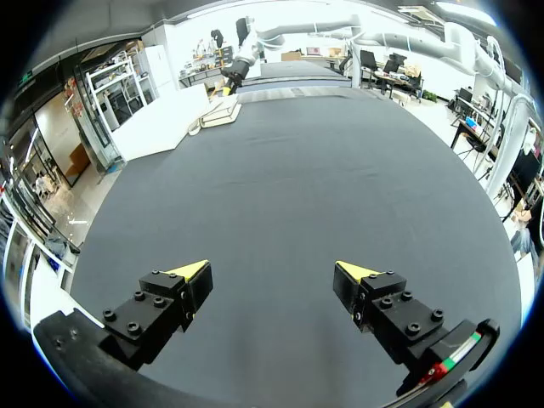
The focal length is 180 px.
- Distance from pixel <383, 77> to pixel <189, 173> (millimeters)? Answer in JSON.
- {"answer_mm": 2225}
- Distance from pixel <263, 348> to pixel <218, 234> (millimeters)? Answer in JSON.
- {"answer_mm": 202}
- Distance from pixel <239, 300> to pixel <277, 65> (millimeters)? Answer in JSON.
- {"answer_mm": 2405}
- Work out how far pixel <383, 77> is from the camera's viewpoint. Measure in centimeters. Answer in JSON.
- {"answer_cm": 138.1}
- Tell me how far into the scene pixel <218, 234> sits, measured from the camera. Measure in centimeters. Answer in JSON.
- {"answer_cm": 30.5}
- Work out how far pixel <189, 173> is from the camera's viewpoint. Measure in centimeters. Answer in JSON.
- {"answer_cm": 43.4}
